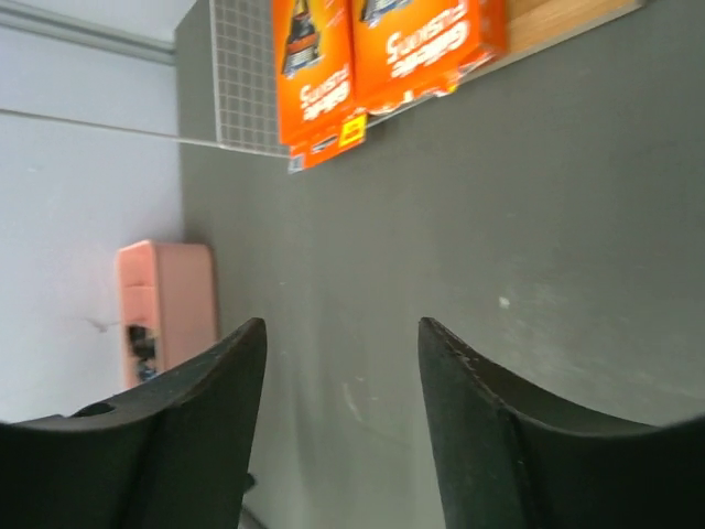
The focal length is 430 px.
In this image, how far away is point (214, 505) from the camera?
0.091 metres

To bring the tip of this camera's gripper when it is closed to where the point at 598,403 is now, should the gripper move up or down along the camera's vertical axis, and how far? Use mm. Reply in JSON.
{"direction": "down", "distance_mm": 49}

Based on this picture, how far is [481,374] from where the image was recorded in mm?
96

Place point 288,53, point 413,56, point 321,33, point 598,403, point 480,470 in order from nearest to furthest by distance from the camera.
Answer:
1. point 480,470
2. point 598,403
3. point 413,56
4. point 321,33
5. point 288,53

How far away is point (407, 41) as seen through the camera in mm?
258

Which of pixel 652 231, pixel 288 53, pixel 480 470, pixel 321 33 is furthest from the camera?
pixel 288 53

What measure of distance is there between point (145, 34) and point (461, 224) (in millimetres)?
693

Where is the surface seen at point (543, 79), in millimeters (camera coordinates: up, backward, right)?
(102, -232, 104)

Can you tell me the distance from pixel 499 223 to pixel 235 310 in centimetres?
39.7

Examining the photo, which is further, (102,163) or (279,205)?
(102,163)

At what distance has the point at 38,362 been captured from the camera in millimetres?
660

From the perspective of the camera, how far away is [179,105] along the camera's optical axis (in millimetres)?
700

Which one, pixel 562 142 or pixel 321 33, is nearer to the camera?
pixel 562 142

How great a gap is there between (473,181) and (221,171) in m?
0.399

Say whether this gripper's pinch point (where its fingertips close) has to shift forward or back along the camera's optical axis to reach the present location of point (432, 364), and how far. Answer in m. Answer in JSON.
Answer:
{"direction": "back", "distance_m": 0.023}

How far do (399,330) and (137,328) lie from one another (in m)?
0.532

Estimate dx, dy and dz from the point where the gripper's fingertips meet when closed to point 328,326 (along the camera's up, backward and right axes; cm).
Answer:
(-3.4, -25.2, -1.8)

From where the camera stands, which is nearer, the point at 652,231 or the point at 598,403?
the point at 652,231

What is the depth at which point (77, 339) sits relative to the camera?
27.25 inches

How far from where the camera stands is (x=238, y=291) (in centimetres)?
55.1

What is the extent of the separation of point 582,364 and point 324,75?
0.261 m

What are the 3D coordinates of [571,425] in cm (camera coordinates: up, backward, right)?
(-2.4, -6.4, 3.3)

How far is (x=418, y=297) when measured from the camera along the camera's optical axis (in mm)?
312

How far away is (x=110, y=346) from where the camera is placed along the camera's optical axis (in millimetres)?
723

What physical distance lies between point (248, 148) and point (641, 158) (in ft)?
0.978

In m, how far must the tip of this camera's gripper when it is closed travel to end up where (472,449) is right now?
0.070

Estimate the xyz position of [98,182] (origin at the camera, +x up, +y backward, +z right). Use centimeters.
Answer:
(14.1, -70.2, -41.7)
